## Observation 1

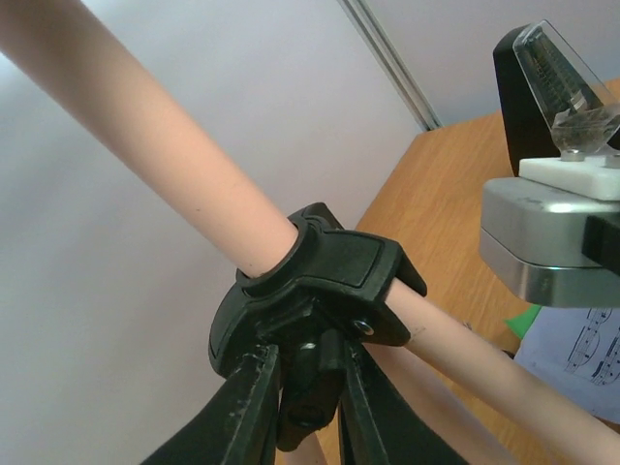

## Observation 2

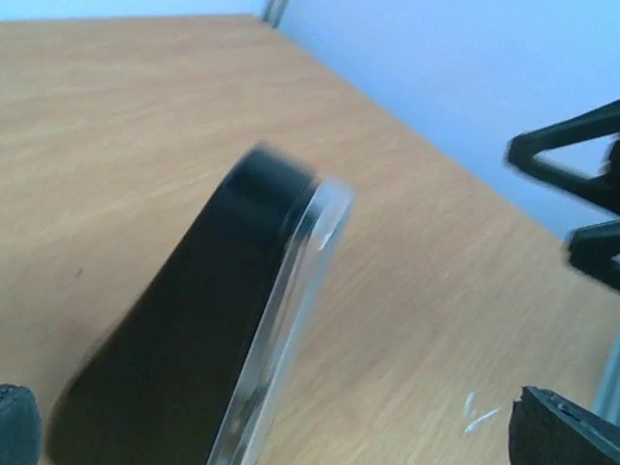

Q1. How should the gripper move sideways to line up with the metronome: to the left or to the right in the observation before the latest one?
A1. right

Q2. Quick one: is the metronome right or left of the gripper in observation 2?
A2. left

